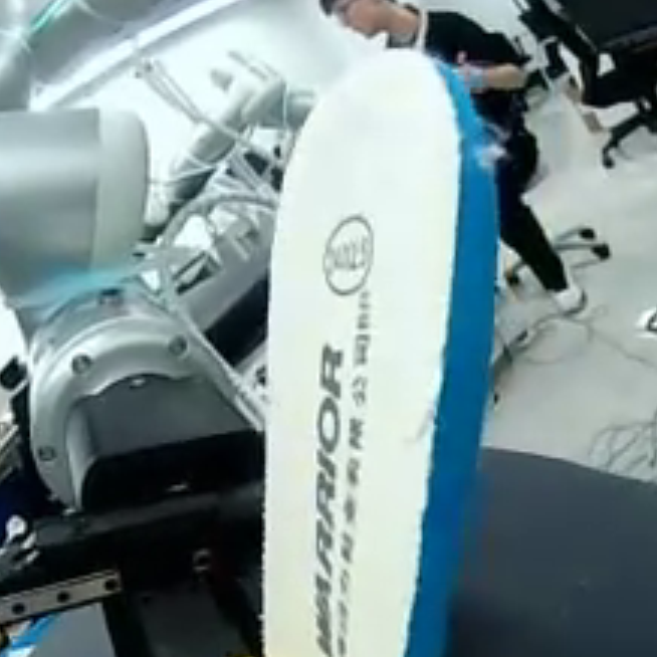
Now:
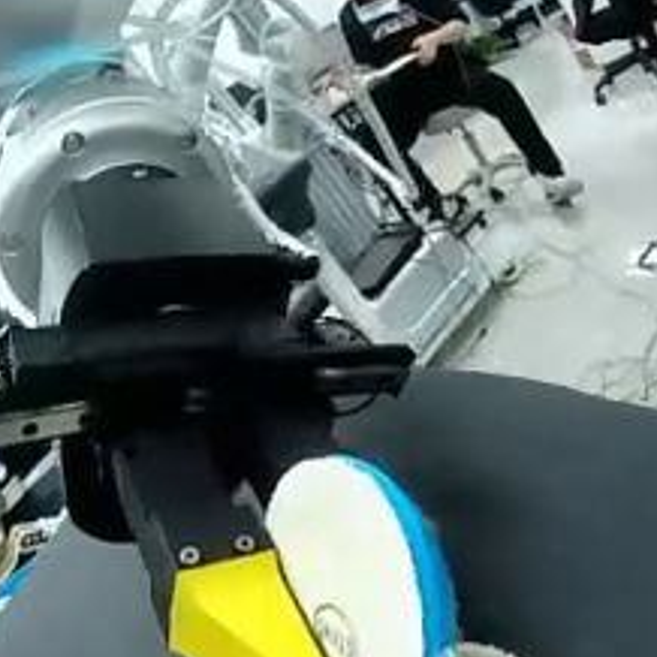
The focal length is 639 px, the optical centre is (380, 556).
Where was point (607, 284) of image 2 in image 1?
[616, 349]
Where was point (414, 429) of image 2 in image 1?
hidden
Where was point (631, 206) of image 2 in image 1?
[639, 269]
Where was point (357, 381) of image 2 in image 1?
moved
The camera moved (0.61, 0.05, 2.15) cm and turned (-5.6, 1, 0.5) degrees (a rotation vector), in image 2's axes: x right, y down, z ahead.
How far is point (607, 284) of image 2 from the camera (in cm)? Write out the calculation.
Match in image 1: (616, 349)
Lens distortion: too large to triangulate
Estimated depth ~ 163.7 cm
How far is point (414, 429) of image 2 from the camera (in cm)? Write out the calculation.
Match in image 1: hidden, so can't triangulate
Estimated depth ~ 31.1 cm
